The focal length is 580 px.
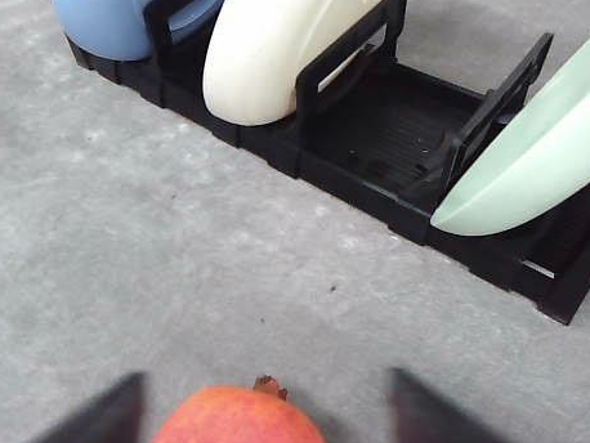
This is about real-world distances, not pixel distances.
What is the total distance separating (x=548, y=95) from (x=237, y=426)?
262 mm

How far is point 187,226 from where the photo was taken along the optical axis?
1.161 ft

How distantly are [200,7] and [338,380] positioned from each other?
0.921 ft

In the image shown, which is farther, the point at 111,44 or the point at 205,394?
the point at 111,44

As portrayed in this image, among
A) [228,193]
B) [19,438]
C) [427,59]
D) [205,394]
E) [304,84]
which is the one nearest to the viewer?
[205,394]

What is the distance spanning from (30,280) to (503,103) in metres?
0.284

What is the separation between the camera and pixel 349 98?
1.302ft

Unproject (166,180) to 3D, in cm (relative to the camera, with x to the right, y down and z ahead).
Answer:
(-8.4, -2.7, 37.9)

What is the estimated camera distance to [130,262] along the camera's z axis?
339mm

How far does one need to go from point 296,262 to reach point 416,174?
3.71 inches

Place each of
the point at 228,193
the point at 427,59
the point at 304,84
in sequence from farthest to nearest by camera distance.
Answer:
the point at 427,59 → the point at 228,193 → the point at 304,84

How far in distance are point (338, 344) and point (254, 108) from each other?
0.134m

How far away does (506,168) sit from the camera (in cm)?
21.3

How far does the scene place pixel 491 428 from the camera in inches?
10.59

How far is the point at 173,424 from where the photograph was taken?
216 mm

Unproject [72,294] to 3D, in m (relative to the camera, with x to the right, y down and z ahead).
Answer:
(-0.127, 0.042, 0.327)

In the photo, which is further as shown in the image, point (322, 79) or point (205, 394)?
point (322, 79)

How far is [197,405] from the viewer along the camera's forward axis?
0.218m

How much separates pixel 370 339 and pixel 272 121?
13.8cm

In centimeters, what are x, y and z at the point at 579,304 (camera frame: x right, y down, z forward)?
(13.8, 4.1, 29.0)

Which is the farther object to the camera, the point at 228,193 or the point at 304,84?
the point at 228,193

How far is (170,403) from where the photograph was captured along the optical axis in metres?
0.283

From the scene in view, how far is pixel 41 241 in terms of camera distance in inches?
13.88
